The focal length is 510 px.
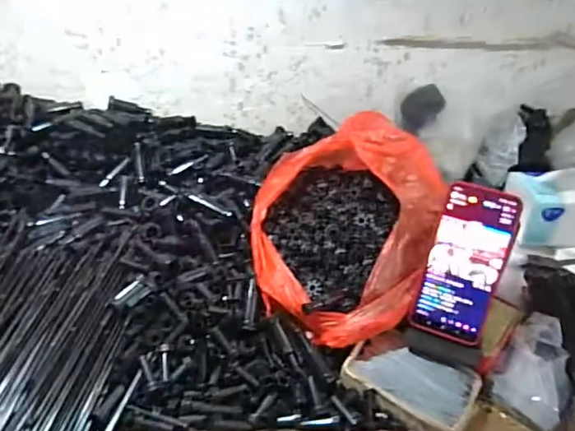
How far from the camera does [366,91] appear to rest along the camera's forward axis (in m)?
0.836

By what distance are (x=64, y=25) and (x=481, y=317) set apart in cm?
69.6

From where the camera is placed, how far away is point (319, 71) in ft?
2.686

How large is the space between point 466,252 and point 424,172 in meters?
0.115

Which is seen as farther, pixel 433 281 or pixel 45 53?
pixel 45 53

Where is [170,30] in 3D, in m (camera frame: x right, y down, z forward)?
(-0.178, -0.283, 0.769)

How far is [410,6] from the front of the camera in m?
0.757

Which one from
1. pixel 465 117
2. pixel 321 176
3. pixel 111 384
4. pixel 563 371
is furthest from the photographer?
pixel 465 117

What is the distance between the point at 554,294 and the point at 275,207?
37.6 cm

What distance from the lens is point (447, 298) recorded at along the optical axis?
1.796ft

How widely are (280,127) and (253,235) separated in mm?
328

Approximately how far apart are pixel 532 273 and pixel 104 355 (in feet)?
1.795

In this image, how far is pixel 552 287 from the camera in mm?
654

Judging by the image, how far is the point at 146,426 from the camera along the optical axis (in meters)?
0.481

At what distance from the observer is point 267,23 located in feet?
2.517

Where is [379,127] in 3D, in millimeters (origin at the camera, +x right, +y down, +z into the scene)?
(119, -114, 651)

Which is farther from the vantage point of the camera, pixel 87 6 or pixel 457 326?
pixel 87 6

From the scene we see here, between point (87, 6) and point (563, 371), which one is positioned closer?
point (563, 371)

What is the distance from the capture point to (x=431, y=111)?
2.427ft

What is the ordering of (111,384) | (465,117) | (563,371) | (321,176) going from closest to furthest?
(111,384) → (563,371) → (321,176) → (465,117)

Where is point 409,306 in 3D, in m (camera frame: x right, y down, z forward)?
(0.134, 0.100, 0.556)

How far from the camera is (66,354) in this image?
507 millimetres

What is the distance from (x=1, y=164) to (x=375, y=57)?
1.915ft
